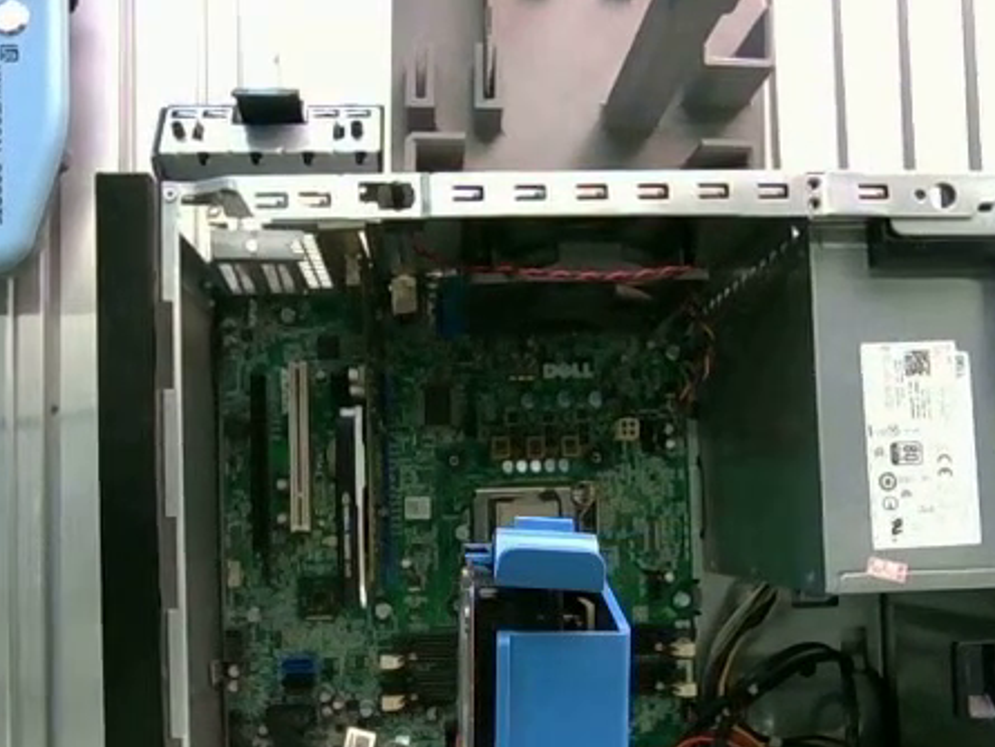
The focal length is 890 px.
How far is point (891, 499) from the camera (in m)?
0.33
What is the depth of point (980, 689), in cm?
33.6
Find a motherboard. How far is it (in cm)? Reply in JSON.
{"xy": [425, 446], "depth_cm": 46.0}
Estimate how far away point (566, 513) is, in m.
0.46
